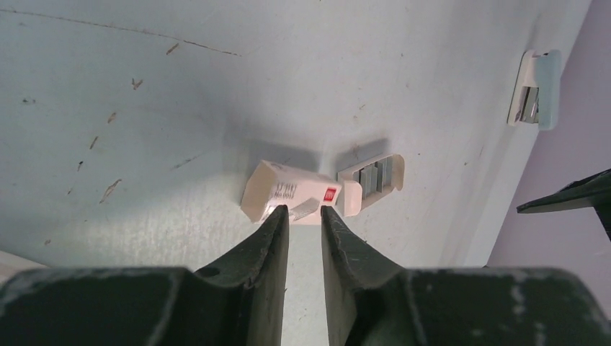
Q1. How far does the point at (137, 37) lie from the point of view of this shot? Reply in plain English.
A1. About 111 millimetres.

Q2. How far does the point at (45, 128) lie from the point of view of this shot? Reply in plain English.
A2. About 102 millimetres.

Q3. How far does the point at (289, 111) lie from the point of view of this shot? Reply in plain English.
A3. About 170 millimetres.

Q4. How far does the point at (114, 39) lie from the point of view of this shot? Reply in plain English.
A4. About 106 millimetres.

